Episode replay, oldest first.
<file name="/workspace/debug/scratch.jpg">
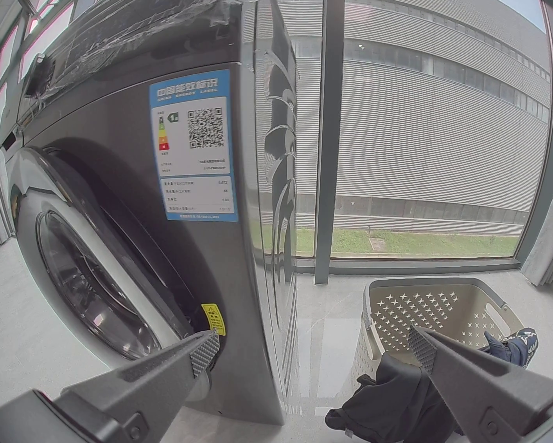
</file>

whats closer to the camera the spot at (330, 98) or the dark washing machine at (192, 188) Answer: the dark washing machine at (192, 188)
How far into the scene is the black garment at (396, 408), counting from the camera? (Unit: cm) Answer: roughly 21.4 cm
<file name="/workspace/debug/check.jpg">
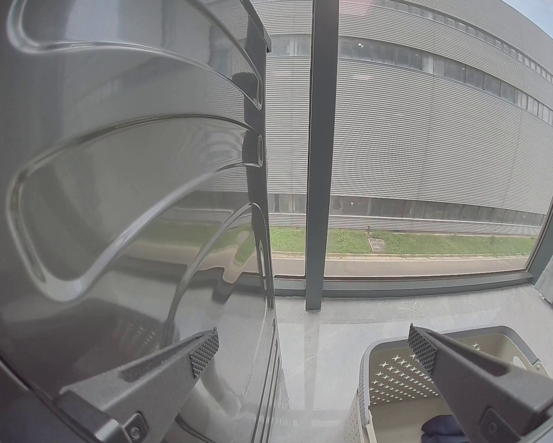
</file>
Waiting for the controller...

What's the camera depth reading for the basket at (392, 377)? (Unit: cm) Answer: roughly 32.8 cm
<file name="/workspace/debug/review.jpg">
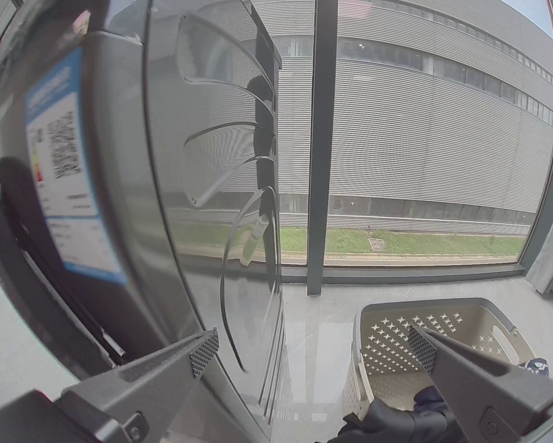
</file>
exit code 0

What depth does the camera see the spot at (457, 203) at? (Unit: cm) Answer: roughly 75.8 cm
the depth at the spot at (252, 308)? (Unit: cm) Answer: roughly 28.0 cm
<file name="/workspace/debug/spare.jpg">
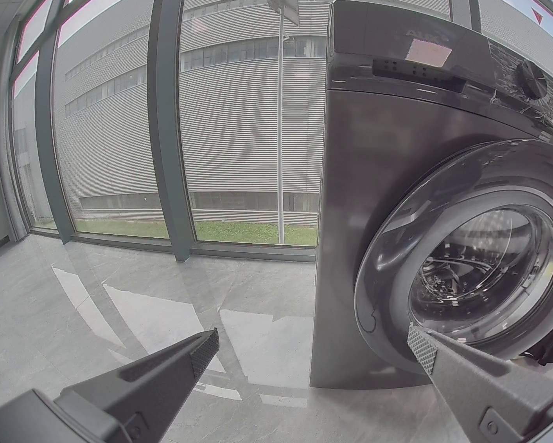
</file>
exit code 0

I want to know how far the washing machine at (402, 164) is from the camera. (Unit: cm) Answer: roughly 21.7 cm
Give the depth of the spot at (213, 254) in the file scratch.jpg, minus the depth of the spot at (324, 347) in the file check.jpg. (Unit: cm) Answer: -45.5 cm
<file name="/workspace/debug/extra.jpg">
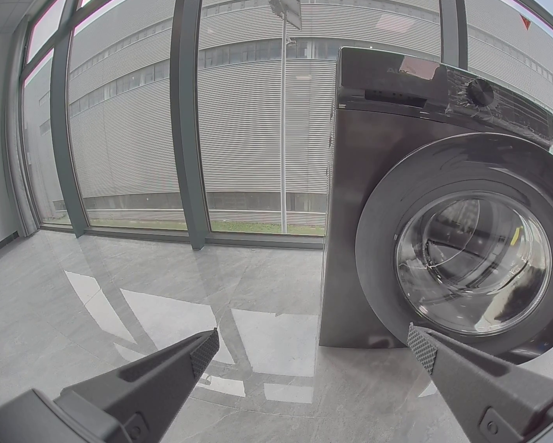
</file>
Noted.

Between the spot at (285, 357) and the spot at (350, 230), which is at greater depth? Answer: the spot at (285, 357)
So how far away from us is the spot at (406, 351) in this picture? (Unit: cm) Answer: roughly 54.7 cm
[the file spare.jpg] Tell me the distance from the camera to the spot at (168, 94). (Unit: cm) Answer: roughly 90.1 cm
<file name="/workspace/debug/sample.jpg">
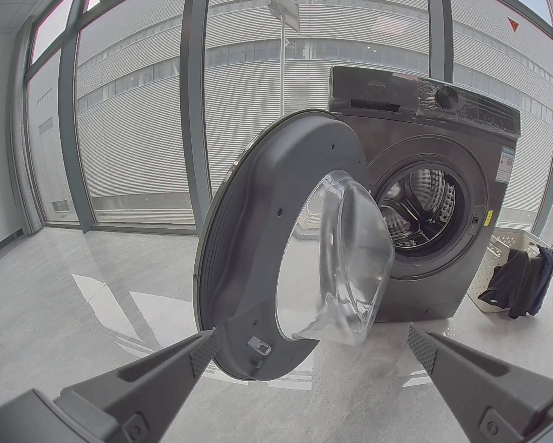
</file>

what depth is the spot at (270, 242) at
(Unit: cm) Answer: roughly 19.7 cm
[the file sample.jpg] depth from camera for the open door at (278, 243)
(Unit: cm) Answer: roughly 20.6 cm
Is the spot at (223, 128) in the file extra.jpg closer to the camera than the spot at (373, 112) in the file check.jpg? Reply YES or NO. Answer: NO
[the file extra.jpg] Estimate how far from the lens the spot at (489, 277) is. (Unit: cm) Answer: roughly 37.9 cm
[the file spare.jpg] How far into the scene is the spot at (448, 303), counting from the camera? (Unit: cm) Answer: roughly 35.2 cm
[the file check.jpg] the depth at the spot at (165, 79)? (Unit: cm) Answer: roughly 9.4 cm
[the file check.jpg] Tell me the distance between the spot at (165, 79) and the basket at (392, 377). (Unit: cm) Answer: roughly 57.3 cm
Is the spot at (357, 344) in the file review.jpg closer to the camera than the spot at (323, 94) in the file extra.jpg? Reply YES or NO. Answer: YES
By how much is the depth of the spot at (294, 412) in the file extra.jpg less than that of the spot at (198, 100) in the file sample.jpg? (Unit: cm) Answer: 71.8 cm
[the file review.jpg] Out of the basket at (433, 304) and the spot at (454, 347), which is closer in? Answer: the spot at (454, 347)
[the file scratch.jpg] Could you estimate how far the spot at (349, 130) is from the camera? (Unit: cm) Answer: roughly 81.2 cm
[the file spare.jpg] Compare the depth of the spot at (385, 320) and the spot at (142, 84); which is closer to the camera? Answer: the spot at (385, 320)
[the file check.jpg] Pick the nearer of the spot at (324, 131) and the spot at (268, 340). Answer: the spot at (268, 340)
